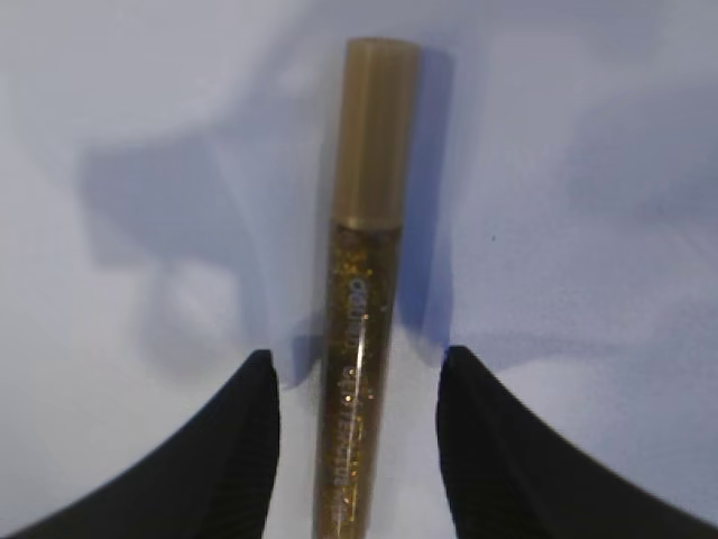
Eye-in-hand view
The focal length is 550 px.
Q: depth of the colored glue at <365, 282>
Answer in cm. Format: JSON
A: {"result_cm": 10.7}
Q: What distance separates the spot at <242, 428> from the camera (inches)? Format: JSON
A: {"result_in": 3.4}
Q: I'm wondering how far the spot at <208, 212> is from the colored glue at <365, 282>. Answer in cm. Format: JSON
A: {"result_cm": 3.7}
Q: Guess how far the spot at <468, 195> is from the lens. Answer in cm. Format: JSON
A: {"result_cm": 11.2}
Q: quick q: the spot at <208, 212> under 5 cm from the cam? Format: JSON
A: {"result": false}
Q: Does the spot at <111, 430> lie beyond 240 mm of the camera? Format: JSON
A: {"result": false}
